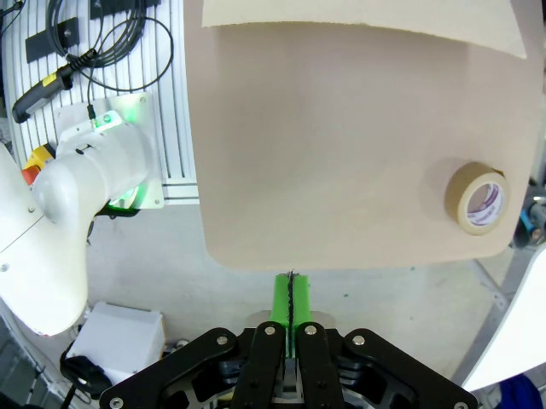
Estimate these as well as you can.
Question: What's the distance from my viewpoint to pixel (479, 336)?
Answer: About 1.937 m.

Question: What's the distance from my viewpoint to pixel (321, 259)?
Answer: About 0.514 m.

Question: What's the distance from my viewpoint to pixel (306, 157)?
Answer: About 0.438 m.

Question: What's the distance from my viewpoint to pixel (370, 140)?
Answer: About 0.425 m.

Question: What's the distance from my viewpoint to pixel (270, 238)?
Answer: About 0.497 m.

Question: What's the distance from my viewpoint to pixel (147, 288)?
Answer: About 1.708 m.

